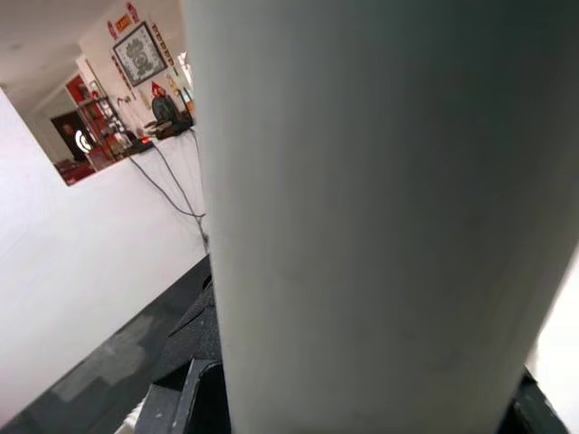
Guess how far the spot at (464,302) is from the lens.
4.4 centimeters from the camera.

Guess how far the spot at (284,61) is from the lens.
3.8 centimeters from the camera.

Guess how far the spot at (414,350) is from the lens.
4.8 centimeters from the camera.

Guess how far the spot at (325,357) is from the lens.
5.0 centimeters from the camera.

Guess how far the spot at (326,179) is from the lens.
4.1 centimeters from the camera.

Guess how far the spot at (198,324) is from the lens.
7.3 centimeters from the camera.

